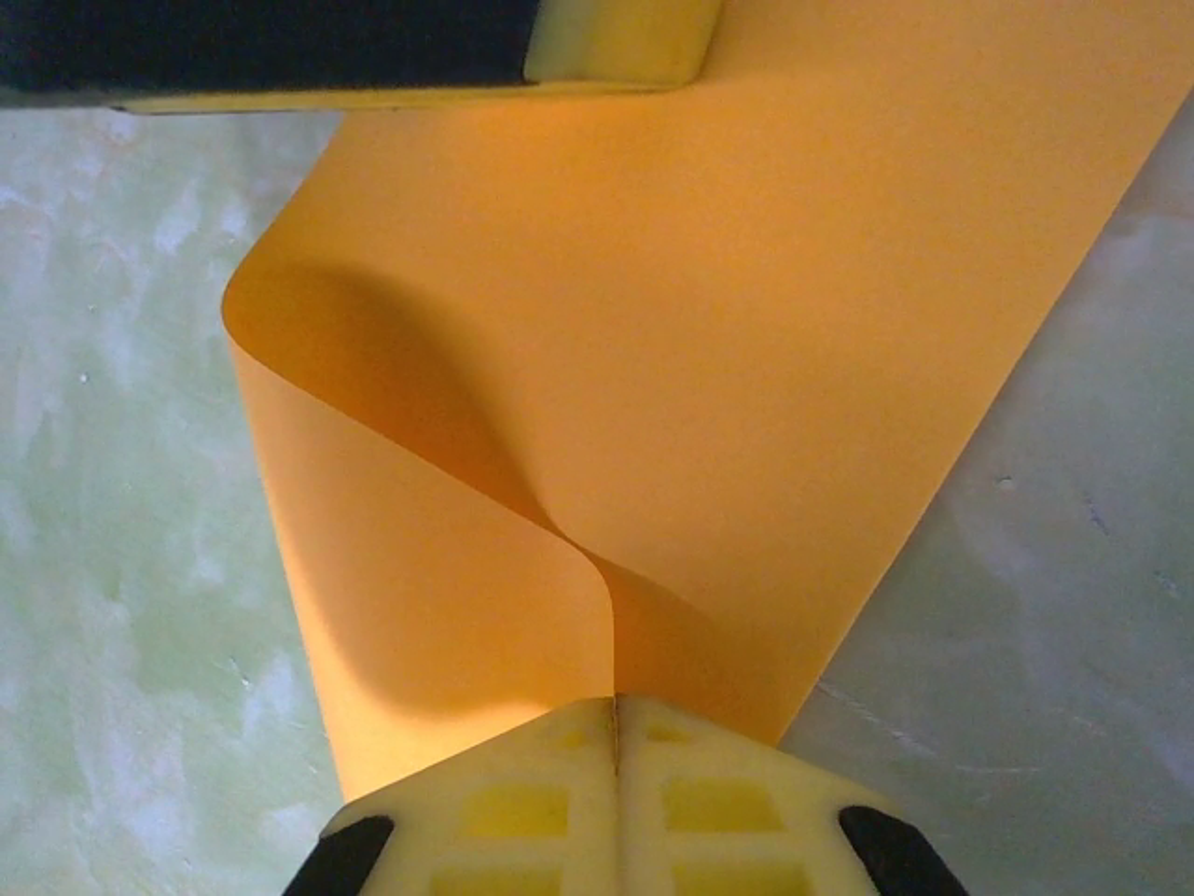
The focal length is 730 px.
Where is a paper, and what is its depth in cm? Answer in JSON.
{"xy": [616, 381], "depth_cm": 9.2}
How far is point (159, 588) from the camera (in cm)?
13.5
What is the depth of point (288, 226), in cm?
11.3
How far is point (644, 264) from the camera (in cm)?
8.9
